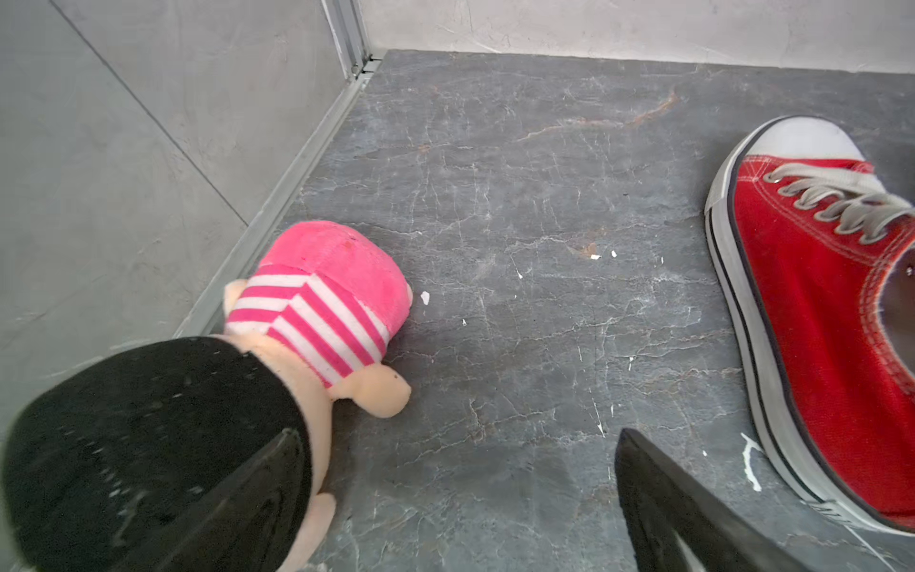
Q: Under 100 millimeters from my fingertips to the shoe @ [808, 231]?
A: No.
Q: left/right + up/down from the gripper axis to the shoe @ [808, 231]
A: 199 millimeters to the right; 26 millimeters up.
